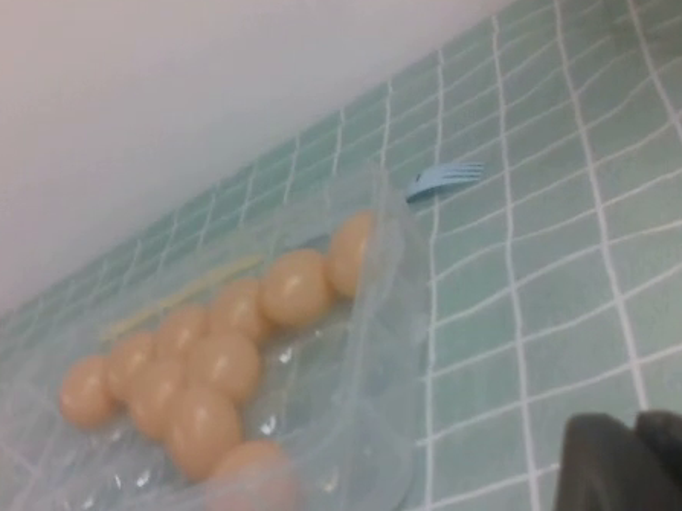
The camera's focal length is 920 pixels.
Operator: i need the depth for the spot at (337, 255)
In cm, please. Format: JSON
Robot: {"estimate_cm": 51.5}
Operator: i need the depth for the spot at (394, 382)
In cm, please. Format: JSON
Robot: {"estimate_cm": 41.6}
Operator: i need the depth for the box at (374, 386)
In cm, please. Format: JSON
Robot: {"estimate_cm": 39.4}
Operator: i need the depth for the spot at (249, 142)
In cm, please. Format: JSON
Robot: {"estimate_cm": 83.4}
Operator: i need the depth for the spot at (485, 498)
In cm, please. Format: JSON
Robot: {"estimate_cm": 37.0}
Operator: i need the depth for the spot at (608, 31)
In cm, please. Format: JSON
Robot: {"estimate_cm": 60.0}
